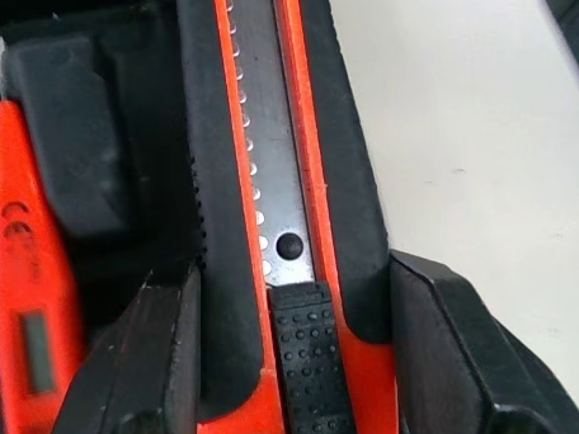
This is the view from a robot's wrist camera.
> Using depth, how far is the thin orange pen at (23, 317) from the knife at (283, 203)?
Around 5.7 cm.
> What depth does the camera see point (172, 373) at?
Looks like 6.4 cm.
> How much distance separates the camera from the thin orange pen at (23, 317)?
Estimated at 9.2 cm.
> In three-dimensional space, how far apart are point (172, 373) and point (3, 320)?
I'd say 4.8 cm.
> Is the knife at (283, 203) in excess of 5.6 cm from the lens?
Yes.
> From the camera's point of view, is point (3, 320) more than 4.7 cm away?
Yes.
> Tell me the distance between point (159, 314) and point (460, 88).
I get 11.3 cm.
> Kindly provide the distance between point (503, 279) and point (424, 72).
The distance is about 6.2 cm.
